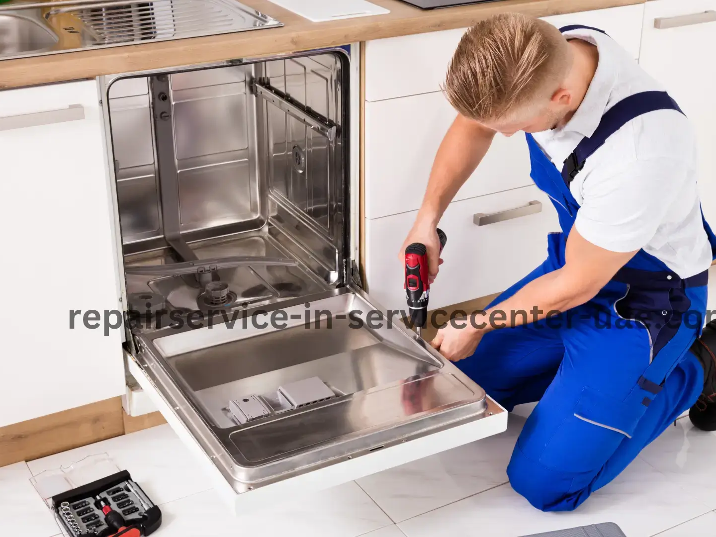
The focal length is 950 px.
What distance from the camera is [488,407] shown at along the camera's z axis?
5.23 ft

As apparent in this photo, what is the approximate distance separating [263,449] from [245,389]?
25 cm

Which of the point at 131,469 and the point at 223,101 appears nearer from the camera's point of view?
the point at 131,469

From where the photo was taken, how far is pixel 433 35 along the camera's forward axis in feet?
6.07

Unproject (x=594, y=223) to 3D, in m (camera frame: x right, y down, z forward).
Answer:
(0.38, -0.07, 1.50)

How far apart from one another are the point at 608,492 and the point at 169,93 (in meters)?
1.27

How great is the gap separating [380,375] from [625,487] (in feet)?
1.81

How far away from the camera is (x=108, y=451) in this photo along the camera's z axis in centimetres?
195

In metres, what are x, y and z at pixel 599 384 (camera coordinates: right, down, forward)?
(0.45, 0.21, 1.74)

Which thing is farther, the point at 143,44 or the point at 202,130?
the point at 202,130

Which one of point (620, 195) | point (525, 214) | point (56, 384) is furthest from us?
point (525, 214)

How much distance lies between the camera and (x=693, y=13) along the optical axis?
218 centimetres

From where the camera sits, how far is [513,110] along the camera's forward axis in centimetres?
140

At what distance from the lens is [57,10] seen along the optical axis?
6.35 ft

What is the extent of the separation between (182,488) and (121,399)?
244 mm

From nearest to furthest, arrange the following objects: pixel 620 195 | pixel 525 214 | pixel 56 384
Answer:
pixel 620 195 < pixel 56 384 < pixel 525 214

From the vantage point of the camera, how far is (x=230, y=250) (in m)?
2.30

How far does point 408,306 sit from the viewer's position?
1.83 metres

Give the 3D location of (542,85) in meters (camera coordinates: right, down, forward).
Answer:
(0.27, -0.27, 1.40)

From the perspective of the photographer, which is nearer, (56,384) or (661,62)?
(56,384)

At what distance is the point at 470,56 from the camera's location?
4.57 feet

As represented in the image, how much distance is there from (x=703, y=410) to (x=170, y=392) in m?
1.11

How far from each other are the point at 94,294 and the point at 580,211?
0.87m
